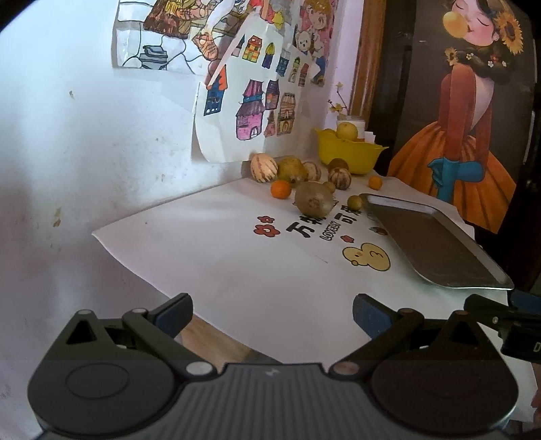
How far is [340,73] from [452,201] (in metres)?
0.679

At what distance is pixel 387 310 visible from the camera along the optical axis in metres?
0.102

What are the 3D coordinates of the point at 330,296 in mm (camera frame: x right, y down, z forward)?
(52, 54, 212)

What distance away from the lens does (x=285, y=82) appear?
465 millimetres

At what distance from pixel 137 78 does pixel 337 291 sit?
0.303 m

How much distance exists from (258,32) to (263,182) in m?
0.276

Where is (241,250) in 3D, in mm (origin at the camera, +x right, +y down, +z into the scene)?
(-30, 17, 253)

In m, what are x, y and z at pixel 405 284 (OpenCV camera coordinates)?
(0.146, 0.054, 0.243)

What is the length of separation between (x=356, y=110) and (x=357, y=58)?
190 mm

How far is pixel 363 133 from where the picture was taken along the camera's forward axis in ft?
2.084

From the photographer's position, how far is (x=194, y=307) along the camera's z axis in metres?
0.176

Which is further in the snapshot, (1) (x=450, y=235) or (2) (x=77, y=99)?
(1) (x=450, y=235)

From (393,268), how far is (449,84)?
0.928 m

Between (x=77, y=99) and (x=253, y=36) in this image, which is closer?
(x=77, y=99)

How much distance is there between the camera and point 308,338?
168 millimetres

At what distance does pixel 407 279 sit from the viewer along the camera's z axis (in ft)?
0.825

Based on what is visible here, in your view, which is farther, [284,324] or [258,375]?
[284,324]

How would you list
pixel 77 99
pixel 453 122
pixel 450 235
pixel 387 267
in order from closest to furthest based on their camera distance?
pixel 77 99 → pixel 387 267 → pixel 450 235 → pixel 453 122

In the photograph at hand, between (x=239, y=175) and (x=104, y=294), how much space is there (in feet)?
1.020

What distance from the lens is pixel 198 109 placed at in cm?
30.6

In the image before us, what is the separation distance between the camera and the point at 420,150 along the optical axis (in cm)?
83.9

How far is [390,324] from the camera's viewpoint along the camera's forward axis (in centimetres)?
9.3

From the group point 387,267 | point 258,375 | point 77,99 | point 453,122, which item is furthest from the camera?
point 453,122
